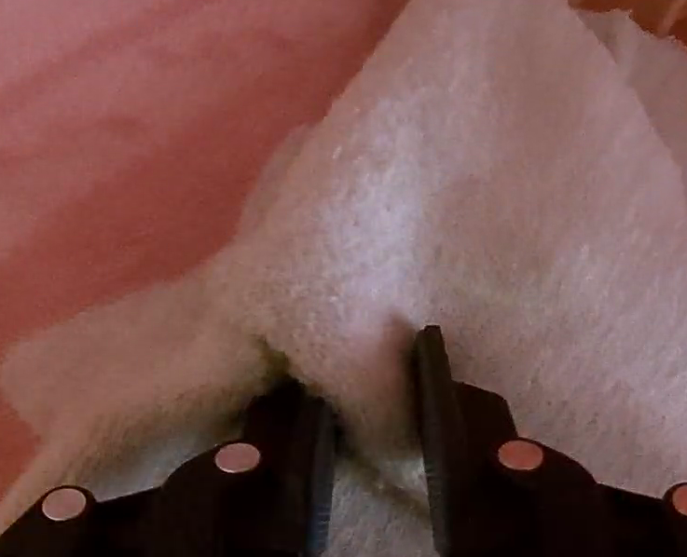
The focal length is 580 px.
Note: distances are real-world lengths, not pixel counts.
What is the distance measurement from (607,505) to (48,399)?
0.096 meters

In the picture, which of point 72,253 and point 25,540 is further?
point 72,253

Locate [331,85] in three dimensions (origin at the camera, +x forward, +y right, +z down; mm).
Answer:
(161, -4, -56)

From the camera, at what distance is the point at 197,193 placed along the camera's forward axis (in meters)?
0.130

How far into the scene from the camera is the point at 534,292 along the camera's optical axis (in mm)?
144

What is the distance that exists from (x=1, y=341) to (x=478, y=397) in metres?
0.090

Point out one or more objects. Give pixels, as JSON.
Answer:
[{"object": "fluffy white garment", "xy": [527, 201]}]

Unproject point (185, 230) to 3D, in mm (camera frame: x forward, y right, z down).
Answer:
(125, -35, -10)

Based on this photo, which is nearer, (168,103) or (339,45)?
(168,103)

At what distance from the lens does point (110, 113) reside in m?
0.129

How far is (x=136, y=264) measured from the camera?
11.7 cm

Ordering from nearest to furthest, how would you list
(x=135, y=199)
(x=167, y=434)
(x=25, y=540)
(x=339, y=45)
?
1. (x=25, y=540)
2. (x=167, y=434)
3. (x=135, y=199)
4. (x=339, y=45)

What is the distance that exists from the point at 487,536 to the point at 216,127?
0.112m

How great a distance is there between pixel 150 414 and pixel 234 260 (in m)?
0.036

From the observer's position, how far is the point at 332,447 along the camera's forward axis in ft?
0.317

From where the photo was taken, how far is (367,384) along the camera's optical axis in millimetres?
110

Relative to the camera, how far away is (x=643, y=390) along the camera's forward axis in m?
0.142

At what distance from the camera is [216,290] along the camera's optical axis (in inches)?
4.51
